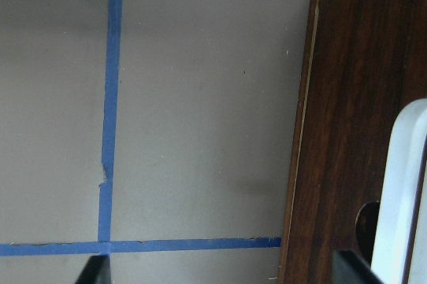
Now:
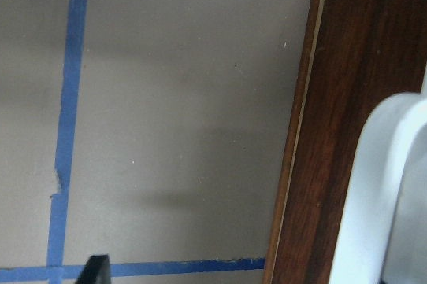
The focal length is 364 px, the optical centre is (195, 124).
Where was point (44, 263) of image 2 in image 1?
[96, 239]
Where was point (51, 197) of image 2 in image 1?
[99, 186]
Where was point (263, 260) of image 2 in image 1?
[279, 239]
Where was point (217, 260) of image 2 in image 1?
[238, 238]
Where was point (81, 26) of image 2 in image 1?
[117, 50]
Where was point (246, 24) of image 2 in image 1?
[252, 38]
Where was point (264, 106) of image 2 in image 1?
[271, 105]
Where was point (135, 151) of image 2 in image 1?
[164, 147]
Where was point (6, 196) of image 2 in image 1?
[66, 185]
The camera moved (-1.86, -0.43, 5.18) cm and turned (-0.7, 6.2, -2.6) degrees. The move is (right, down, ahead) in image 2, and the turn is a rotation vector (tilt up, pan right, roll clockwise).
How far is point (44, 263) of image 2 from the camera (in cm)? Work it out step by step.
Match in image 1: (96, 239)
Lens distortion: small
With the camera's turn undone = (96, 239) rotated by (0.7, -6.2, 2.6) degrees = (47, 233)
Shift in y = 233 − 263 = -30 px
Pixels from centre = 233 − 124 = 109 px
Depth = (focal length × move down − pixels from centre × move ahead) ÷ shift = (364 × (-0.43) − 109 × 5.18) ÷ (-30) = (-156.52 − 564.62) ÷ (-30) = -721.14 ÷ (-30) = 24.0 cm
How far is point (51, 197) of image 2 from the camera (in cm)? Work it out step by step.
Match in image 1: (99, 186)
Lens distortion: small
With the camera's turn undone = (99, 186) rotated by (0.7, -6.2, 2.6) degrees = (53, 178)
Shift in y = 178 − 197 = -19 px
Pixels from centre = 178 − 124 = 54 px
Depth = (focal length × move down − pixels from centre × move ahead) ÷ shift = (364 × (-0.43) − 54 × 5.18) ÷ (-19) = (-156.52 − 279.72) ÷ (-19) = -436.24 ÷ (-19) = 23.0 cm
